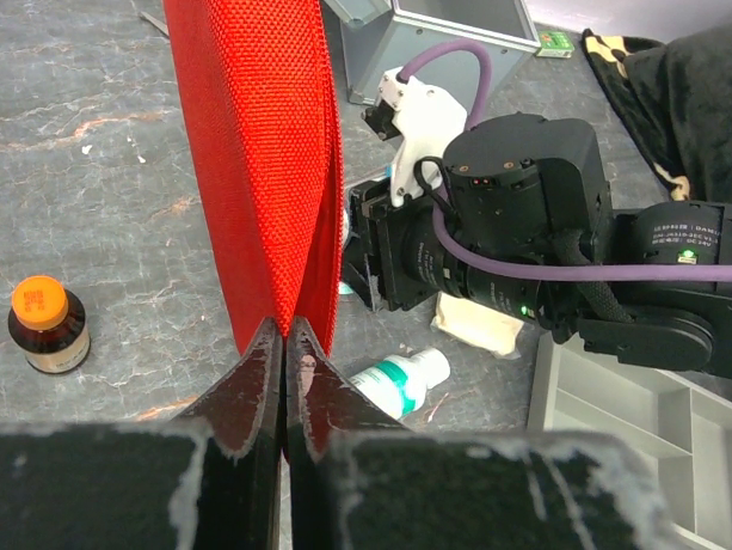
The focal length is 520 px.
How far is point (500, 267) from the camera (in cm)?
27.6
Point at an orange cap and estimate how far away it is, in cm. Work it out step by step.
Position in the image: (40, 301)
Opposite edges: (40, 276), (40, 330)
Size in pixels = 330 - 276 = 54 px
Actual size ≈ 3.1 cm
Distance from the camera = focal length · actual size / size in pixels = 520 · 3.1 / 54 = 29.9 cm
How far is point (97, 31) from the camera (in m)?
0.51
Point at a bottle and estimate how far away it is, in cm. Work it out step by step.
Position in the image: (394, 383)
Opposite edges: (390, 356), (419, 407)
Size in pixels = √((419 - 390)² + (407 - 356)²) = 59 px
Actual size ≈ 4.4 cm
Distance from the camera = focal length · actual size / size in pixels = 520 · 4.4 / 59 = 38.8 cm
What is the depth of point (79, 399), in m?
0.37
